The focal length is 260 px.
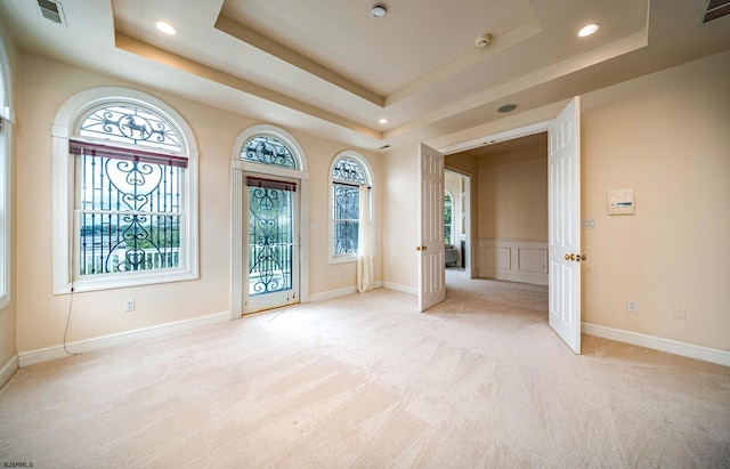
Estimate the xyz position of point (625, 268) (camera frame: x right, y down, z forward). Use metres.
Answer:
(2.73, 0.36, 2.71)

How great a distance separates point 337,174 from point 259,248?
1.90 meters

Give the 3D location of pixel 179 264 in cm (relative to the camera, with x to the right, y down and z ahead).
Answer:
(-223, 36, 311)

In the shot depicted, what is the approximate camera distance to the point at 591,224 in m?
2.88

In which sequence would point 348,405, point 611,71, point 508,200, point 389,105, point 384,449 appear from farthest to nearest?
point 508,200 > point 389,105 > point 611,71 > point 348,405 > point 384,449

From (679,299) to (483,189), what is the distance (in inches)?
174

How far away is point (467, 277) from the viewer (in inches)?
249

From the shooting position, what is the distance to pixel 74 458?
4.44 feet

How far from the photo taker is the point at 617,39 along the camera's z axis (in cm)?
229

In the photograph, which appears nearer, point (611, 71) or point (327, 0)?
point (327, 0)

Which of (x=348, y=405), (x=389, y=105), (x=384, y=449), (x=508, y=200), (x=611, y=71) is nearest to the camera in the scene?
(x=384, y=449)

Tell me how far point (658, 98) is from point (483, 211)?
13.4ft

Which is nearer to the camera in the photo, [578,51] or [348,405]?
[348,405]

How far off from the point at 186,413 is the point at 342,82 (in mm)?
3450

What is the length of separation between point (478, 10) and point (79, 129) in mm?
3856

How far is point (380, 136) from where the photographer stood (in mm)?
4516

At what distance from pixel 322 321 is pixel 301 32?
314 centimetres

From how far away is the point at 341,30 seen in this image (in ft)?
7.89

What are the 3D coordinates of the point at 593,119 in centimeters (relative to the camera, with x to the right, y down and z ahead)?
(252, -127, 286)

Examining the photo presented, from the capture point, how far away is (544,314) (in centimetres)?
355

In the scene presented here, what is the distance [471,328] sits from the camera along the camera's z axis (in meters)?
3.08

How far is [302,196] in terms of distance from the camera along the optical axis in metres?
4.11

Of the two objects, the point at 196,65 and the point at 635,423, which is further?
the point at 196,65
